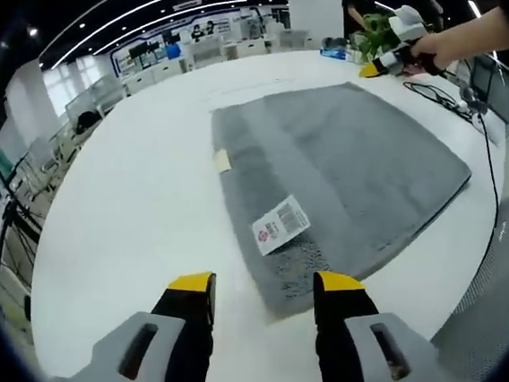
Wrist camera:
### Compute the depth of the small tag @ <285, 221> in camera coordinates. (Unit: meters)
Around 0.164 m.

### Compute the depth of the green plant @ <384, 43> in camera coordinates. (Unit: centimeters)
It's about 46.4 cm away.

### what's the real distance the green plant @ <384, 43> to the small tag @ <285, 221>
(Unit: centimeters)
Roughly 76.6 cm in a straight line.

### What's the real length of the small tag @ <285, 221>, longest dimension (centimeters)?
Around 4.9 cm, longest side.

